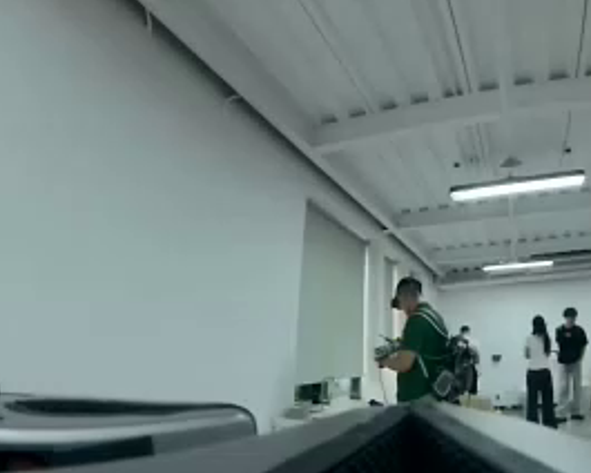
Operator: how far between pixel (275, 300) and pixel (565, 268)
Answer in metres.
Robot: 4.27 m
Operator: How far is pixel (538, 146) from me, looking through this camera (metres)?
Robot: 2.23 m
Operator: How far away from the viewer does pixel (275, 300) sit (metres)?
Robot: 2.28 m
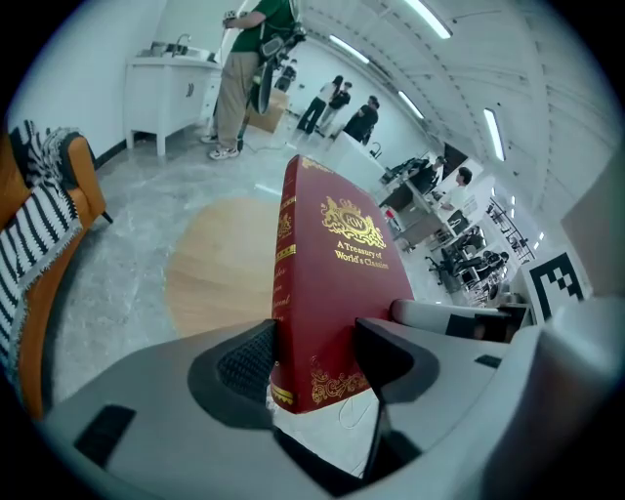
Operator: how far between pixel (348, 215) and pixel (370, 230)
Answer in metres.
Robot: 0.03 m
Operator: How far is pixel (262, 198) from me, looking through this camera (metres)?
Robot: 1.17 m
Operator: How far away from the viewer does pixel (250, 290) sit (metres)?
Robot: 0.33 m
